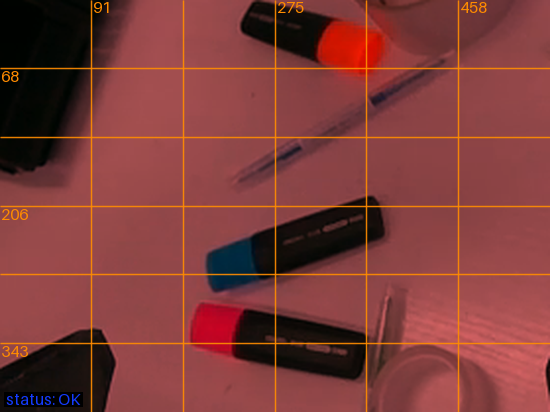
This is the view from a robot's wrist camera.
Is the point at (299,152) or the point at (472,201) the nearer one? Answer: point at (472,201)
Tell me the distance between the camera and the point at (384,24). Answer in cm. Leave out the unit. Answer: 40.8
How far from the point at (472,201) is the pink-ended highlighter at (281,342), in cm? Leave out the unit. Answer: 12.0
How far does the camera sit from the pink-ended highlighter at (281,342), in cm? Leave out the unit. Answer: 39.3
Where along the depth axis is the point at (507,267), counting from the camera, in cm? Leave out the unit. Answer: 35.1
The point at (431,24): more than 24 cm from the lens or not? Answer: yes
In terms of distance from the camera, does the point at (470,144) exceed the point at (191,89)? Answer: no
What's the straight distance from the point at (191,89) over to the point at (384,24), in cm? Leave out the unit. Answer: 15.7
